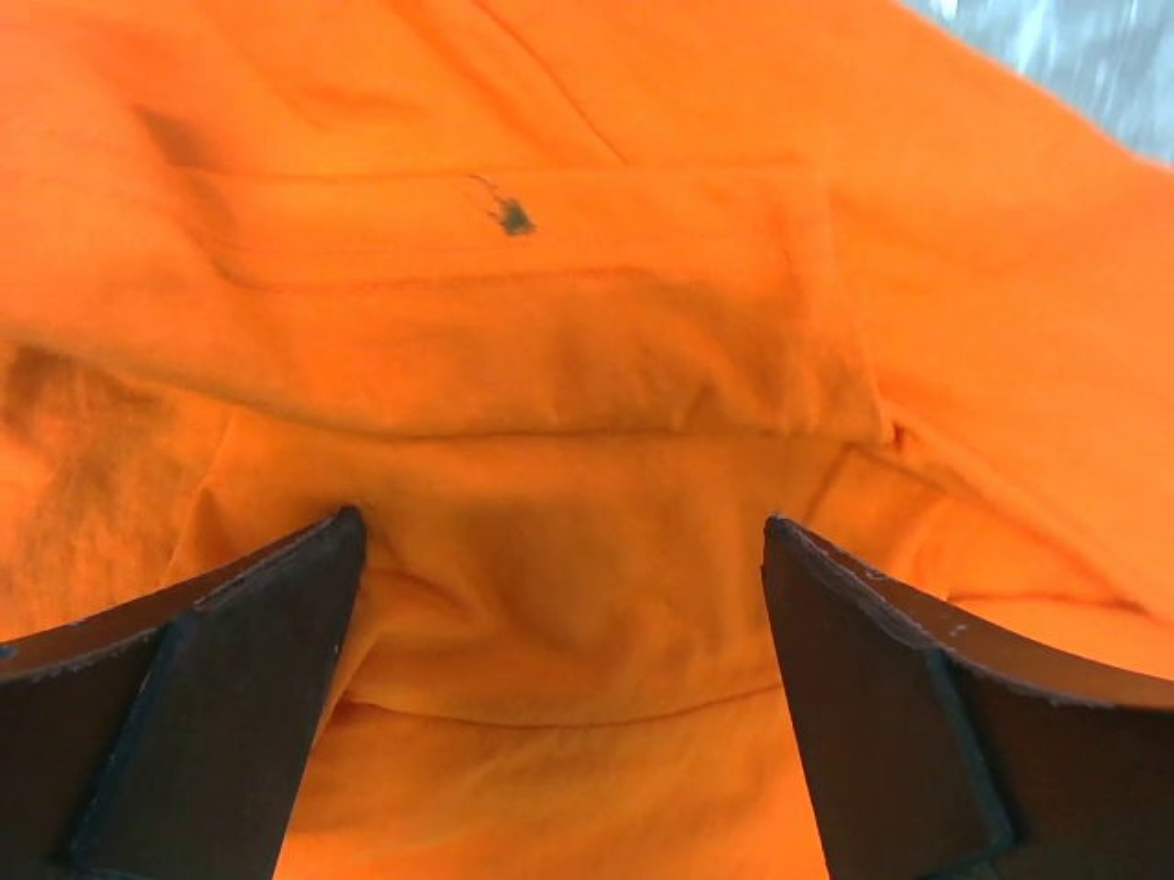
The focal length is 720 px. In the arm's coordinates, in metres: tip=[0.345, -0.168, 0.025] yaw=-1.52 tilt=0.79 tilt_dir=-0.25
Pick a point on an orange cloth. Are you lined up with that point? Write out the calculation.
Orange cloth: at (576, 288)
Where the gripper would land if it went straight down: (544, 518)
Gap right in the image ~ 0.008 m
Gap up in the image ~ 0.051 m
Image right, in the arm's axes = (cos(yaw), sin(yaw)) = (cos(-1.52), sin(-1.52)) = (0.051, -0.999)
Image up, in the arm's axes = (-sin(yaw), cos(yaw)) = (0.999, 0.051)
Move = gap right * image right + gap up * image up = 0.008 * (0.051, -0.999) + 0.051 * (0.999, 0.051) = (0.051, -0.005) m
Goal = tip + move = (0.345, -0.168) + (0.051, -0.005) = (0.396, -0.173) m
Distance to move = sqrt(0.051**2 + (-0.005)**2) = 0.051 m
Lined up (within 0.02 m)? 0.051 >= 0.02, so no
